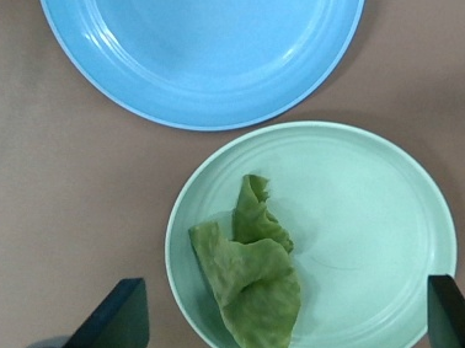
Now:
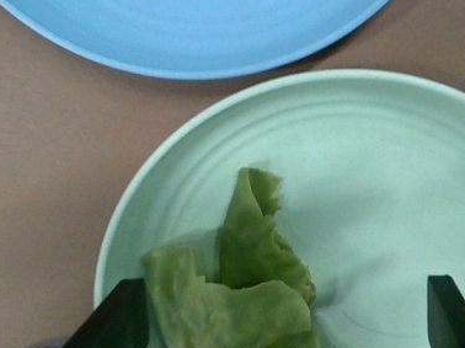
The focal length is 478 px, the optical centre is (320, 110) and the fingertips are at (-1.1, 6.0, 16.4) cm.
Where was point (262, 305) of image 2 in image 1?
[261, 252]
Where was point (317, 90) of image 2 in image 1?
[286, 131]
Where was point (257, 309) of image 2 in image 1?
[258, 254]
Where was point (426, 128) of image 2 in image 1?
[351, 147]
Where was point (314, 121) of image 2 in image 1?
[286, 145]
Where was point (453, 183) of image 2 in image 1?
[370, 178]
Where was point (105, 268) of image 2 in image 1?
[170, 237]
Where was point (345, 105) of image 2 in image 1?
[303, 136]
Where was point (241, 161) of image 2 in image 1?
[244, 171]
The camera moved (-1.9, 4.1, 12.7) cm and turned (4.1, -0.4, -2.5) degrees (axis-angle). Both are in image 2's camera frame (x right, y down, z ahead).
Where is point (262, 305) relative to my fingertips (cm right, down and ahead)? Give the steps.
In image 1: (261, 252)
Lens distortion: small
Corrected for the turn = (261, 252) rotated by (-4.1, 0.4, 2.5) degrees = (256, 287)
Parallax in y = 287 - 305 = -18 px
Pixels from centre = 287 - 110 = 177 px
Depth = (focal length × move down - pixels from centre × move ahead) / parallax = (478 × 4.1 - 177 × 12.7) / (-18) = (1959.8 - 2247.9) / (-18) = -288.1 / (-18) = 16.0 cm
Right of the camera = (x - centre x) × depth / focal length = (262 - 320) × 16.0 / 478 = -1.9 cm
Down from the camera = (y - centre y) × depth / focal length = (305 - 110) × 16.0 / 478 = 6.5 cm
From the fingertips = (right, down, depth) - fingertips = (-1.9, 6.5, 16.0) - (-1.1, 6.0, 16.4) = (-0.8, 0.5, -0.4) cm
Is that point where the fingertips would close? yes
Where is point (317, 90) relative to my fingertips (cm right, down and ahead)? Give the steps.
In image 1: (286, 131)
Lens distortion: small
Corrected for the turn = (286, 131) rotated by (-4.1, 0.4, 2.5) degrees = (288, 164)
Parallax in y = 164 - 90 = 74 px
Pixels from centre = 164 - 110 = 54 px
Depth = (focal length × move down - pixels from centre × move ahead) / parallax = (478 × 4.1 - 54 × 12.7) / 74 = (1959.8 - 685.8) / 74 = 1274 / 74 = 17.2 cm
Right of the camera = (x - centre x) × depth / focal length = (317 - 320) × 17.2 / 478 = -0.1 cm
Down from the camera = (y - centre y) × depth / focal length = (90 - 110) × 17.2 / 478 = -0.7 cm
From the fingertips = (right, down, depth) - fingertips = (-0.1, -0.7, 17.2) - (-1.1, 6.0, 16.4) = (1.0, -6.7, 0.8) cm
Is that point where the fingertips would close? no
